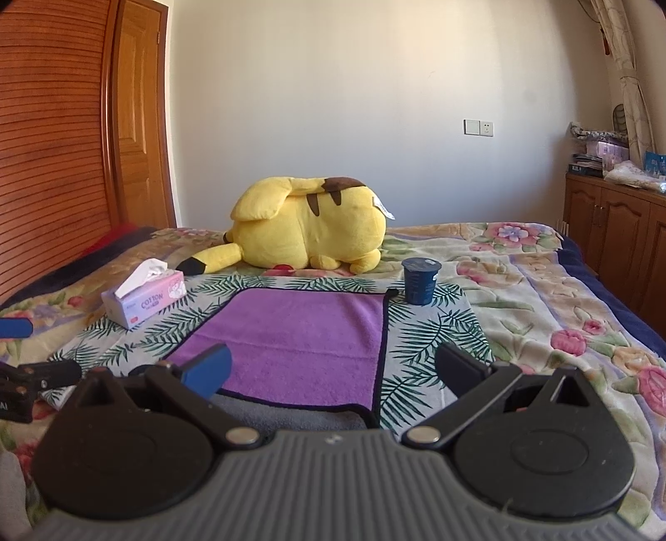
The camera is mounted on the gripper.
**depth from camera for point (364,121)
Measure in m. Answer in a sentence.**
The z-distance from the camera to point (364,121) is 1.49 m.

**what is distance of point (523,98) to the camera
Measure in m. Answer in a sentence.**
The estimated depth of point (523,98) from the camera is 1.25 m.

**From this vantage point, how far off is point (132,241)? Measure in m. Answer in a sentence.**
The depth of point (132,241) is 0.84 m.

